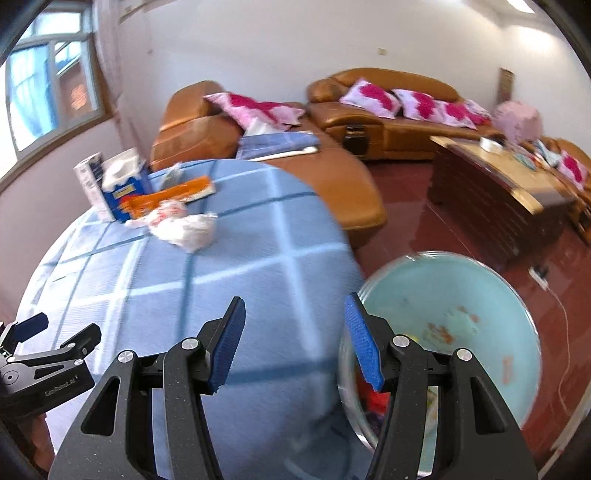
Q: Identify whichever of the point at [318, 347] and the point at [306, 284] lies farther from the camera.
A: the point at [306, 284]
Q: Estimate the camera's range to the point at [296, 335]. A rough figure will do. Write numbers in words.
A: one hundred fifty-three millimetres
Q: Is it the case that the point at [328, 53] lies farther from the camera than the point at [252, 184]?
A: yes
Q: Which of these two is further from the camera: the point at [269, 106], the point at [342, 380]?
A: the point at [269, 106]
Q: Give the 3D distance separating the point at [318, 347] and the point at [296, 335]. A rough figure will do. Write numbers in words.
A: eighteen millimetres
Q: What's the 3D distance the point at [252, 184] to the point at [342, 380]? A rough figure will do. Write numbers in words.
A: two hundred eighty-six millimetres
